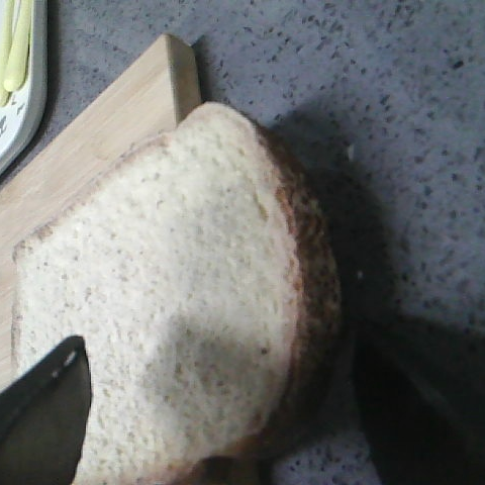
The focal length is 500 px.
* **distance, fingertips to the bread:** 3 cm
